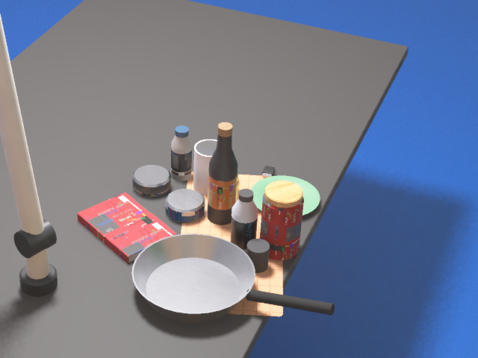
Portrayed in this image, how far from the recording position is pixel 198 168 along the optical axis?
89.54 inches

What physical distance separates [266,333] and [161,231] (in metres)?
0.88

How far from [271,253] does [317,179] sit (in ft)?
1.05

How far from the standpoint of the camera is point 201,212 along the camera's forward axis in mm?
2224

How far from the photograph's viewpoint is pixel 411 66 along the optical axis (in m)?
4.28

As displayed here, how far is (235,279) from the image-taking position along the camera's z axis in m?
2.07

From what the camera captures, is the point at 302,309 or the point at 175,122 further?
the point at 175,122

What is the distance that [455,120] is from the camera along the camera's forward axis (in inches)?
155.10

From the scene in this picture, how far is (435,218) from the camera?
3.42 meters

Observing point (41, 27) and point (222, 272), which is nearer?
point (222, 272)

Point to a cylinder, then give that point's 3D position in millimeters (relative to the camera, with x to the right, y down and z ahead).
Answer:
(258,253), at (39, 149, 2069)

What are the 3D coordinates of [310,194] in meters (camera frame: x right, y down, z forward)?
(0.158, 0.034, 2.310)

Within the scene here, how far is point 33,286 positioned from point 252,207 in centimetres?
45.5

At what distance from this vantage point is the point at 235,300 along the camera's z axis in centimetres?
202.1

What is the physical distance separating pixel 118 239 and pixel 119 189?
0.21 meters

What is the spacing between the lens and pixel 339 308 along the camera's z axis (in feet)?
9.97

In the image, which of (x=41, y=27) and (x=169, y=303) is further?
(x=41, y=27)

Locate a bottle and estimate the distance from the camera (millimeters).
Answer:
(243,219), 2089 millimeters

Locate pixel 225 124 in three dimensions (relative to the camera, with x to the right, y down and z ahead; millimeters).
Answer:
(-27, -112, 2119)
